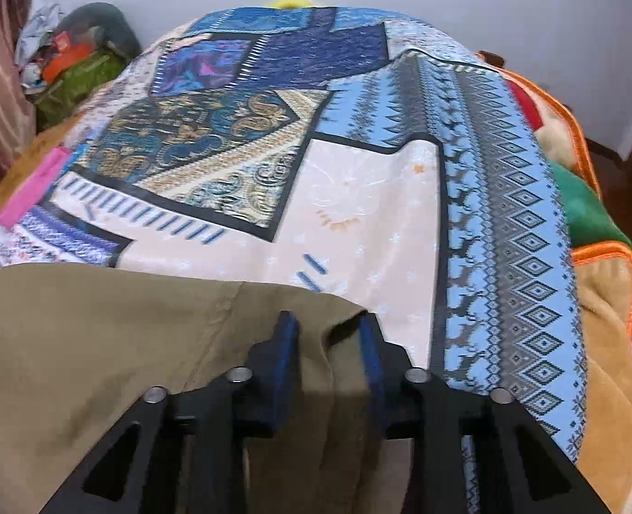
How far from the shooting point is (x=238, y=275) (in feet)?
0.455

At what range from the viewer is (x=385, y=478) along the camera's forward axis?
87 millimetres

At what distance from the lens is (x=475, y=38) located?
2.757ft

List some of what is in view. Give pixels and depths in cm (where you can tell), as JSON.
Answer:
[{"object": "orange-edged blanket", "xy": [603, 271]}, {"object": "pants", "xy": [105, 344], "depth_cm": 9.8}]

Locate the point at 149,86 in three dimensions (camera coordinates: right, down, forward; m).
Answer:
(-0.310, -0.311, 0.386)

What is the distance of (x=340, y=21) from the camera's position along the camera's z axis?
0.346 m

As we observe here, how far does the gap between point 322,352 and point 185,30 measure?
64.0 cm

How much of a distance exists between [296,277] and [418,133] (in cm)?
12.7

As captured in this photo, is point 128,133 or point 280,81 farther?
point 280,81

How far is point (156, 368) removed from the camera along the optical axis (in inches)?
3.87

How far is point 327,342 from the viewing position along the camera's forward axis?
0.107 metres

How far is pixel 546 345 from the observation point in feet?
0.320

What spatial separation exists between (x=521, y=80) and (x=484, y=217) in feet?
0.738

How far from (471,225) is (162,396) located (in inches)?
6.24

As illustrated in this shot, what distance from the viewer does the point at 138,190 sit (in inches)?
5.85

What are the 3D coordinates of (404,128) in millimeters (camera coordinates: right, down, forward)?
(61, -91, 178)

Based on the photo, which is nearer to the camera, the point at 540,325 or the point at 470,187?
the point at 540,325
